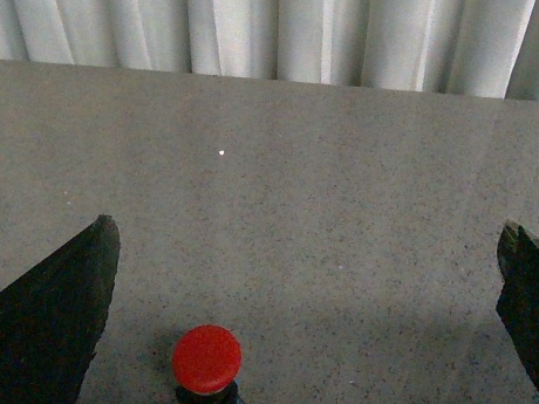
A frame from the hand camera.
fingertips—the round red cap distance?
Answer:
Approx. 18.5 centimetres
